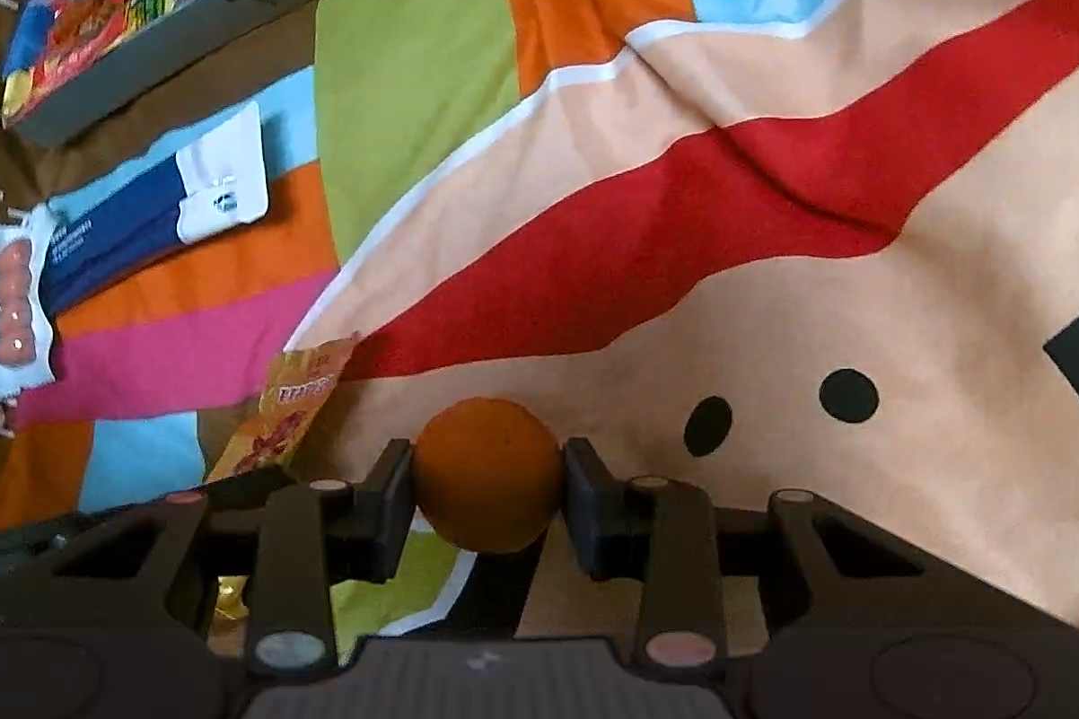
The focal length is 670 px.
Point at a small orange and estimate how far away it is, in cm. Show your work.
Pixel: (488, 472)
Endpoints: (486, 398), (486, 554)
Apparent span = 554 - 398 = 156 px
True span ≈ 3.2 cm
Distance from the camera = focal length * true span / apparent span = 670 * 3.2 / 156 = 13.7 cm
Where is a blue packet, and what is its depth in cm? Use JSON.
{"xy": [149, 212], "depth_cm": 23.0}
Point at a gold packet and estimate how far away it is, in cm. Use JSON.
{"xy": [288, 409], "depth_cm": 19.8}
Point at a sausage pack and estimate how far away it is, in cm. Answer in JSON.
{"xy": [14, 302], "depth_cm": 25.9}
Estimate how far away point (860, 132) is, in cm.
15.6
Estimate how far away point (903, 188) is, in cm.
13.9
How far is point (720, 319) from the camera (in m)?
0.154
